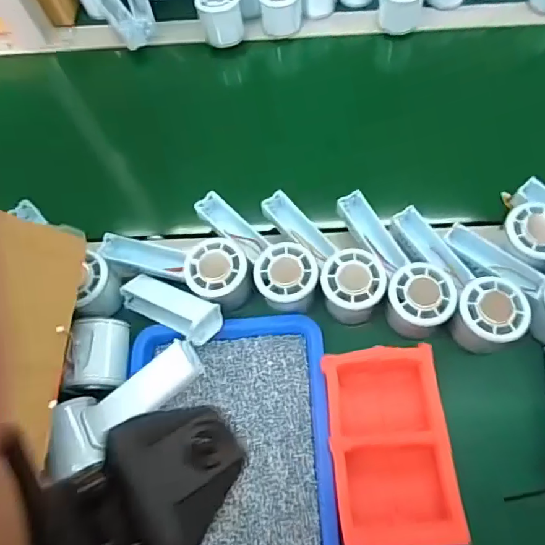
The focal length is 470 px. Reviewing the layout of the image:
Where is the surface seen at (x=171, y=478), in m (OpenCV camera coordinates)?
(-0.023, 0.046, 0.113)

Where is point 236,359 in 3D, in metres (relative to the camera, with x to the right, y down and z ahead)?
(-0.033, 0.080, 0.457)

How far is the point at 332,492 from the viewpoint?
393 millimetres

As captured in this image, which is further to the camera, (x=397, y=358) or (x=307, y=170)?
(x=307, y=170)

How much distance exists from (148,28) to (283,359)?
495mm

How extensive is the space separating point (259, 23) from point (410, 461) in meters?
0.569

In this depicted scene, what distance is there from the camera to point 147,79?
791 mm

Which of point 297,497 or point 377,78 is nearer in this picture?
point 297,497

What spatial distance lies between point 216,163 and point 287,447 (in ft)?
2.045

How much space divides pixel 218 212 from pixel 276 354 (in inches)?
6.18

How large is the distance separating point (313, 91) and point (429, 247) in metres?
0.493

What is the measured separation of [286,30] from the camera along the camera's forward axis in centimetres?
63.6

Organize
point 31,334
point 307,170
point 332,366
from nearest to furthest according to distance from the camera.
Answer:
1. point 31,334
2. point 332,366
3. point 307,170

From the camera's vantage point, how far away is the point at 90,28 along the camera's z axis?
695 mm

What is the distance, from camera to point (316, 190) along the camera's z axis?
0.929m

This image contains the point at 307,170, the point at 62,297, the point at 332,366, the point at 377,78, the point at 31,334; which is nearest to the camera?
the point at 31,334

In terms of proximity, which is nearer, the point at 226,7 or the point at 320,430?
the point at 320,430

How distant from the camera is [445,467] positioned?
1.238 feet

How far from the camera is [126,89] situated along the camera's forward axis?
2.608 feet

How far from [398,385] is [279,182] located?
58.9cm

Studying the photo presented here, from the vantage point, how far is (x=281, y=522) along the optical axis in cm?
39.8

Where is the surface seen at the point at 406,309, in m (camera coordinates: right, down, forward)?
(0.115, 0.031, 0.408)

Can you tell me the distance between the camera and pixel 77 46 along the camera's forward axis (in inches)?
27.12
